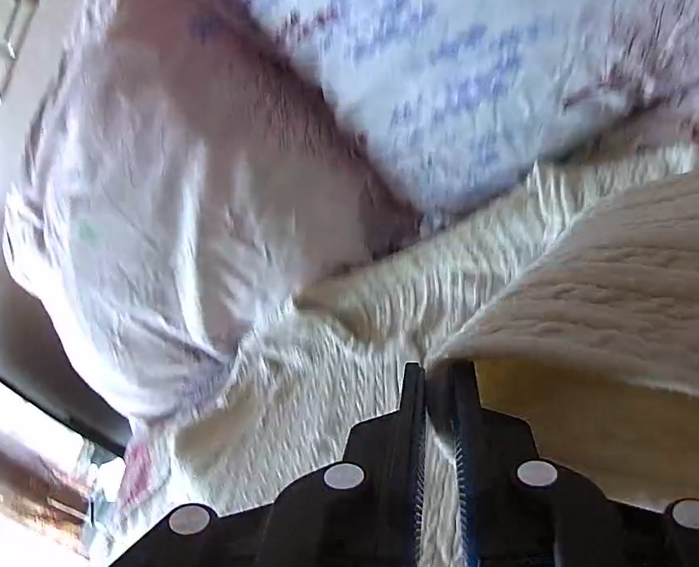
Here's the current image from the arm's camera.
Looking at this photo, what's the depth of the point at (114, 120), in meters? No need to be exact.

0.32 meters

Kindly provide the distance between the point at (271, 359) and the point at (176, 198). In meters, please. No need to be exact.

0.15 meters

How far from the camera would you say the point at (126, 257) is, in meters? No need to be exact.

0.39 meters

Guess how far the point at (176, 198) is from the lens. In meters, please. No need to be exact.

0.34 meters

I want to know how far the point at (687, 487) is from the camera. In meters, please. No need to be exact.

0.10 meters

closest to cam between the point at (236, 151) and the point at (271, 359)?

the point at (236, 151)

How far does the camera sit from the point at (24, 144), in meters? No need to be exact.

0.39 meters

